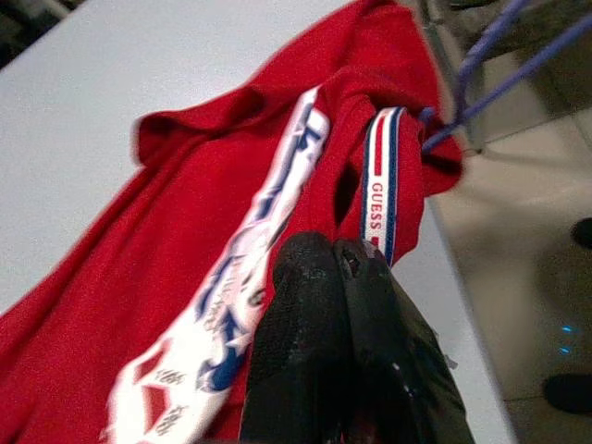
Now find how far the surface at (x=346, y=425) is from the surface at (x=93, y=321). Answer in inches. Digits only.
Answer: 9.0
What's the depth of the surface at (x=189, y=411) in this frame (inches)? Digits only.
Answer: 6.4
farther from camera: the surface at (x=16, y=403) or the surface at (x=208, y=57)?
Answer: surface at (x=208, y=57)
Which has more distance from the camera: the surface at (x=44, y=285) or the surface at (x=93, y=321)?
Answer: surface at (x=44, y=285)
I'm trying to figure out if the surface at (x=228, y=134) or the surface at (x=346, y=425) is closer to the camera. Which?
Answer: surface at (x=346, y=425)
Distance of the surface at (x=208, y=57) relative to the surface at (x=189, y=411) (inches)? Digits only.
Answer: 12.3
